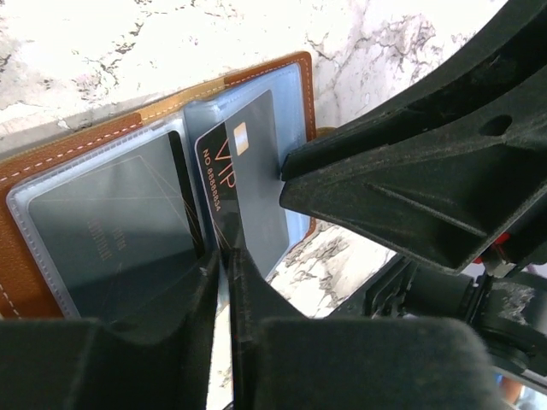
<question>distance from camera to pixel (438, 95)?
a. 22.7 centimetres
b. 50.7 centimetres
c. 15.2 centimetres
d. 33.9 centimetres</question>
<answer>c</answer>
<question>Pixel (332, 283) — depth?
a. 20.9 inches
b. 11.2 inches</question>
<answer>b</answer>
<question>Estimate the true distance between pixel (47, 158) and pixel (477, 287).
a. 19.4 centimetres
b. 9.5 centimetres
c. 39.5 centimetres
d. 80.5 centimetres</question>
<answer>c</answer>
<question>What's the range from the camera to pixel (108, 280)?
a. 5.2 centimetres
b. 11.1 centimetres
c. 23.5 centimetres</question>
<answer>b</answer>
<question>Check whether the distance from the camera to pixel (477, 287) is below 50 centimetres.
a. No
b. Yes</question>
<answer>b</answer>
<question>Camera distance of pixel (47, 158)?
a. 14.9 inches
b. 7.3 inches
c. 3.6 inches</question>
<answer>c</answer>
